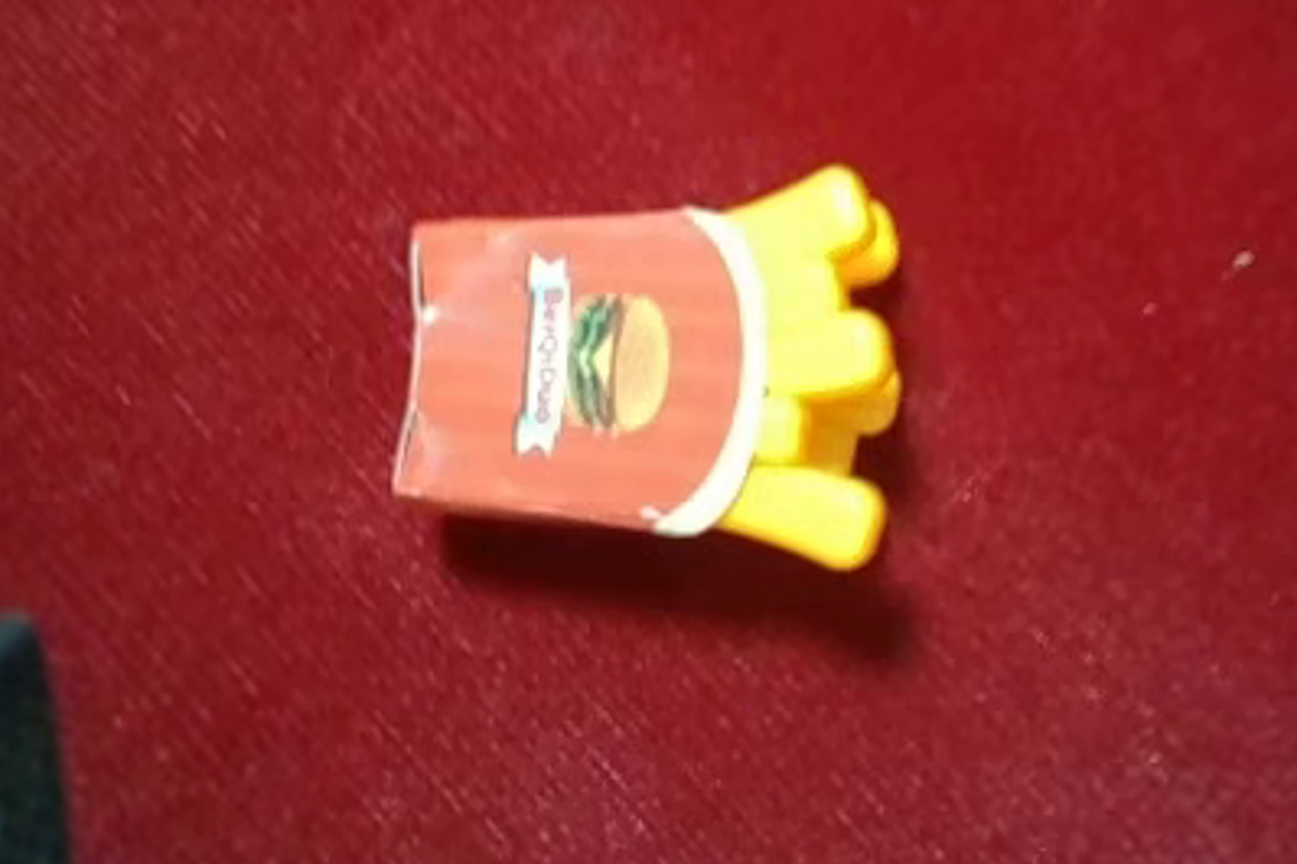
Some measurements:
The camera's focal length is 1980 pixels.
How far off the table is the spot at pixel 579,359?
30 mm
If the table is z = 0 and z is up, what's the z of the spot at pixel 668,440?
32 mm
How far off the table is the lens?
282 mm
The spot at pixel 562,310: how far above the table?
30 mm
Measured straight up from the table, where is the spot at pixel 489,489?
28 mm
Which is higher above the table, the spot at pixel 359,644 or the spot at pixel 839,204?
The spot at pixel 839,204
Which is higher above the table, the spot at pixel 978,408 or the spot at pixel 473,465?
The spot at pixel 473,465
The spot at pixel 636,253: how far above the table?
31 mm
